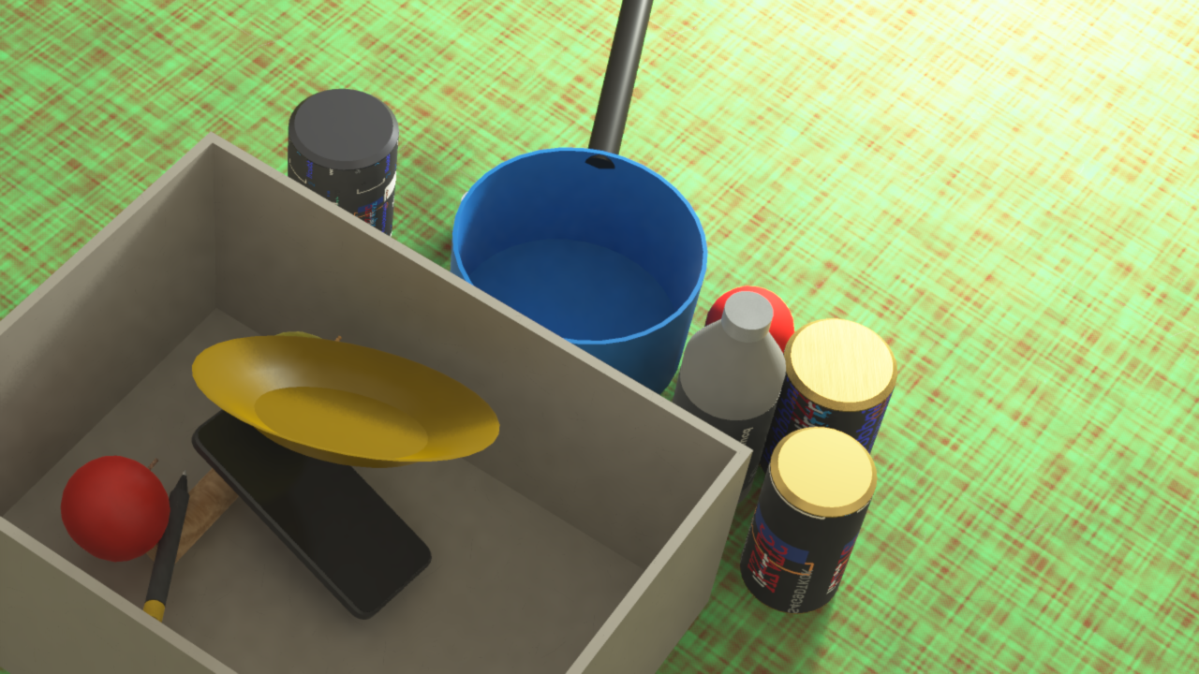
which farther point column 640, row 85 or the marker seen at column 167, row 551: Point column 640, row 85.
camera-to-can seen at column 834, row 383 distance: 1.45 m.
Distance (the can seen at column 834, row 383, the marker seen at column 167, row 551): 0.43 m.
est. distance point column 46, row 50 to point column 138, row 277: 0.33 m.
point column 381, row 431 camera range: 1.34 m.
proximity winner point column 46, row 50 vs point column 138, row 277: Point column 138, row 277.
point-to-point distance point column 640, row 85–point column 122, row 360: 0.48 m.
